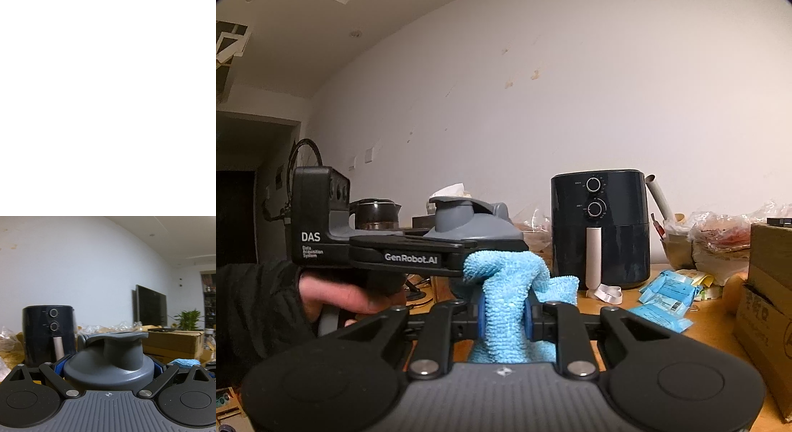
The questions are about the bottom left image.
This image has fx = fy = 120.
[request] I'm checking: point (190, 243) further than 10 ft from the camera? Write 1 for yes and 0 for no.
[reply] 0
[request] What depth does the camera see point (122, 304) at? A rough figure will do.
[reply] 5 ft.
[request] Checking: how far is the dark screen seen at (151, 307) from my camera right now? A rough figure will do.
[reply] 6 ft.
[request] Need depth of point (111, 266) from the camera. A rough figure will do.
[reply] 4 ft.
